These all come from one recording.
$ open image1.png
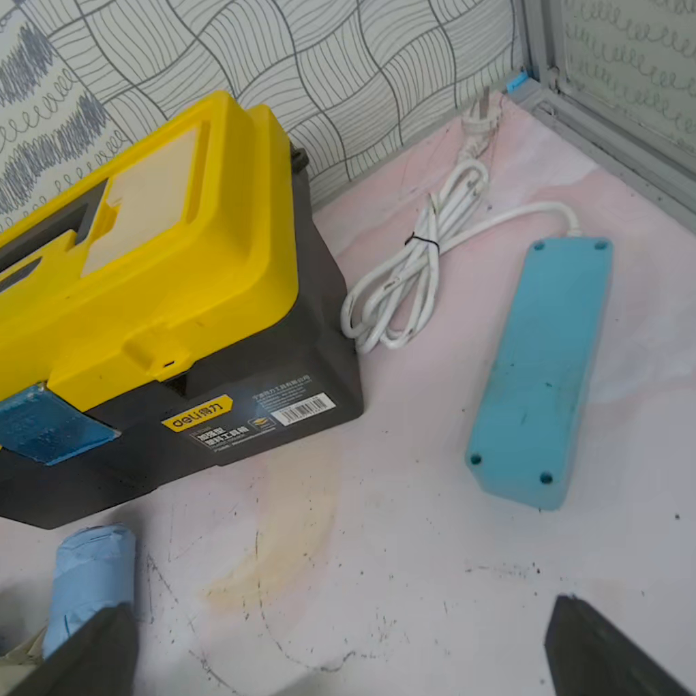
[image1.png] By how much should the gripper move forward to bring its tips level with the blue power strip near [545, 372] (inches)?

Around 6.6 in to go.

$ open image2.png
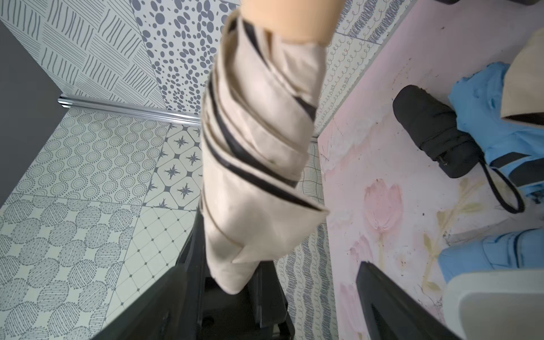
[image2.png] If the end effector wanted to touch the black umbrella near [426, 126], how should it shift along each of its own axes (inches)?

Approximately 9.2 in to the right, 0.4 in up and 8.7 in forward.

